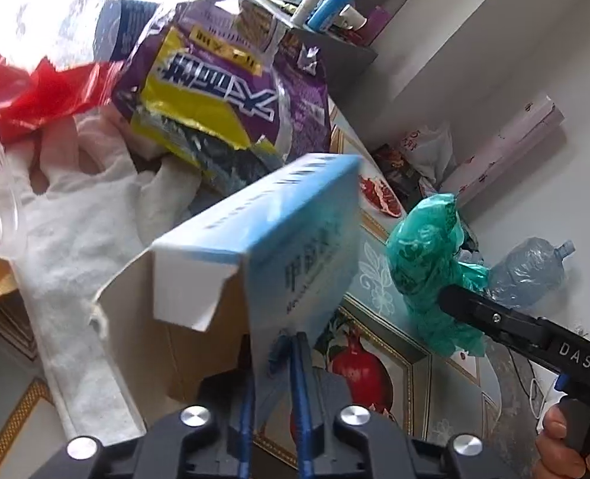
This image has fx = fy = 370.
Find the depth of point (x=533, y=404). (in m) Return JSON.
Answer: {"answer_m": 1.3}
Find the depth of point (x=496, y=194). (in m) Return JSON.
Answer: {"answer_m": 1.6}
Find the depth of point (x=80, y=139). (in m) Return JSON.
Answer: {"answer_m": 0.2}
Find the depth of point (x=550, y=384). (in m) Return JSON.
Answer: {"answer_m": 1.4}
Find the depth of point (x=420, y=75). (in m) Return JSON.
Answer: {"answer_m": 1.3}
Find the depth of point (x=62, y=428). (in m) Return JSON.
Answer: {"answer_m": 0.1}
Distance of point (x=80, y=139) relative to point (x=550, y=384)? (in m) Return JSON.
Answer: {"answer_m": 2.0}
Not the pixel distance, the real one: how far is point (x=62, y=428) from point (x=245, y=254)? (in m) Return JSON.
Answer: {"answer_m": 0.1}
